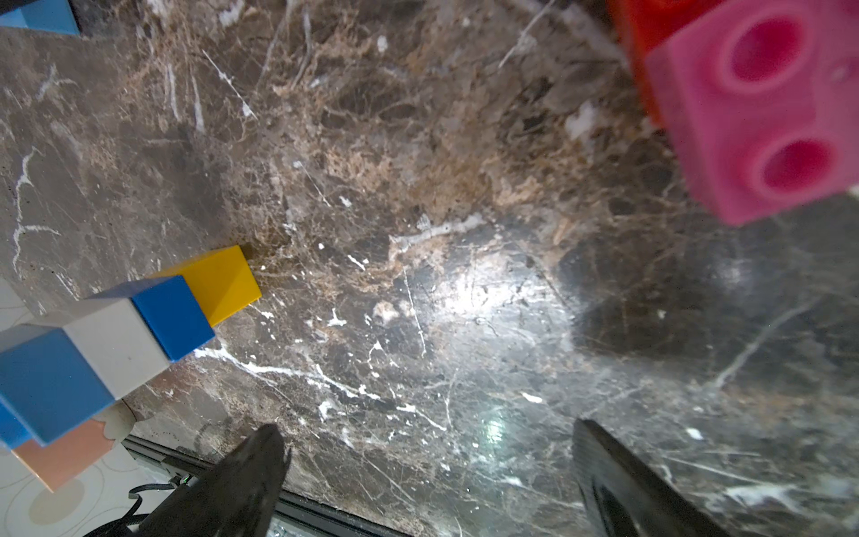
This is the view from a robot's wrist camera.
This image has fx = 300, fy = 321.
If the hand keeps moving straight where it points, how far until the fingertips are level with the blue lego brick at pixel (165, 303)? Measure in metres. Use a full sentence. Projected onto the approach axis, the distance from the fingertips to the blue lego brick at pixel (165, 303) comes to 0.047 m.
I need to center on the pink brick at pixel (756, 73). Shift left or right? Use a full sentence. In the photo, the pink brick at pixel (756, 73) is found to the right of the gripper.
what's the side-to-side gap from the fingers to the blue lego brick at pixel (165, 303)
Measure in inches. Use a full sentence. Relative to the jaws, the side-to-side position of the blue lego brick at pixel (165, 303) is 4.5 in left.
